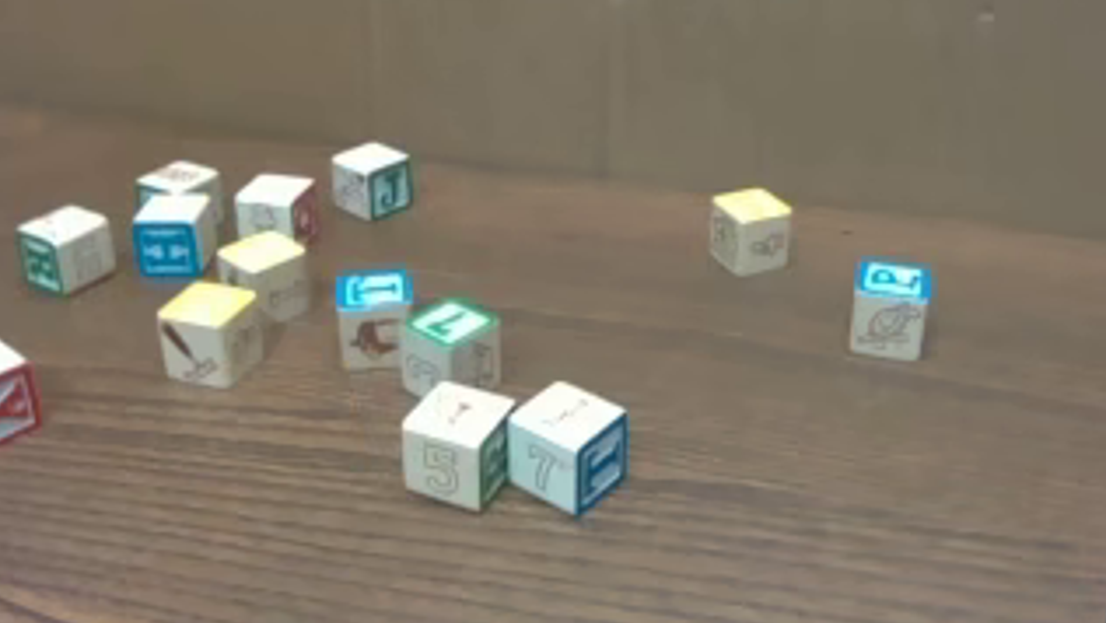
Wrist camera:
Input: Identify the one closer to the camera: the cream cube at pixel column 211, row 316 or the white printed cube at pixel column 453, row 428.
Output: white printed cube
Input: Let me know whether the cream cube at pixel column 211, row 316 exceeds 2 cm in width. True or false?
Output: True.
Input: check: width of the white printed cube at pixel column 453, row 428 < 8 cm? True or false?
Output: True.
